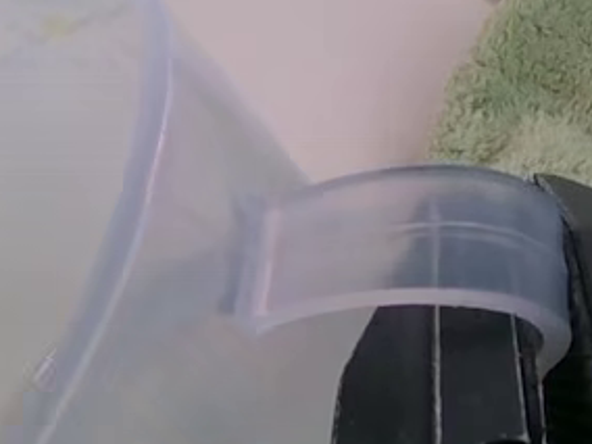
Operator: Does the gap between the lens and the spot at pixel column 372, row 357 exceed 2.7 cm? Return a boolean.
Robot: True
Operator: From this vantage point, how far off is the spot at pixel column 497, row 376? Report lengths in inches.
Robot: Approx. 2.5 in.
